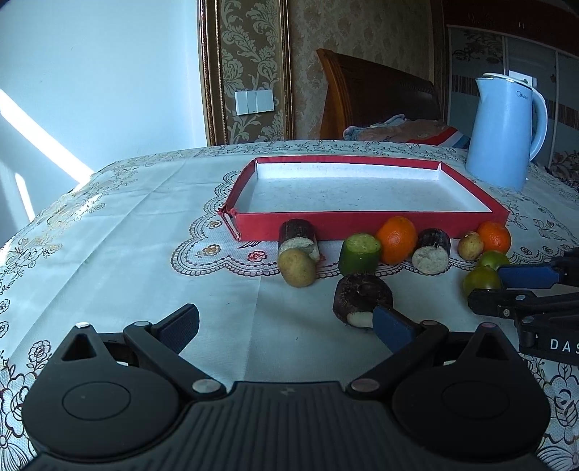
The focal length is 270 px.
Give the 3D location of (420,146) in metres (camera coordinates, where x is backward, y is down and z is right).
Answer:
(-0.646, -0.260, 0.365)

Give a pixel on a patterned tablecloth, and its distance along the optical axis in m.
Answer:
(126, 246), 0.265 m

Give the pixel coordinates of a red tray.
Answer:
(362,228)

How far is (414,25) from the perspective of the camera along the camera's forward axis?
160.9 centimetres

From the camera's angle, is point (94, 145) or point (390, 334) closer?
point (390, 334)

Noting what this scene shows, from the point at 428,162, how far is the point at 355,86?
105.8cm

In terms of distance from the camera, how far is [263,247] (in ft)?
0.853

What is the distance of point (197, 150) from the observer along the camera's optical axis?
643mm

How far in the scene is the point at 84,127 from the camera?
60.4 centimetres

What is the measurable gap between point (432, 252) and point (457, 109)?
3.776 meters

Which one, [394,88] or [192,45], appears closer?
[192,45]

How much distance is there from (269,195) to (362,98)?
1.215 m

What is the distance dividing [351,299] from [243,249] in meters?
0.124

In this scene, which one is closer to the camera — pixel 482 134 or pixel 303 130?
pixel 482 134

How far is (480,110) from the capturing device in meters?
0.403

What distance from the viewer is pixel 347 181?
1.296 ft

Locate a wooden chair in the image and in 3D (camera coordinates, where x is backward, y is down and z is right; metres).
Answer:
(376, 97), at (-1.359, -0.836, 0.522)

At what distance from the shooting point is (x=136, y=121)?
0.714 metres

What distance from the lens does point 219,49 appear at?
2.407 ft

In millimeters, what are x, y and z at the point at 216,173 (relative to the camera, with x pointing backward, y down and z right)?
(-455, -119, -124)

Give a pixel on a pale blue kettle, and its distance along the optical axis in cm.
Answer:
(507, 133), 36.7 cm
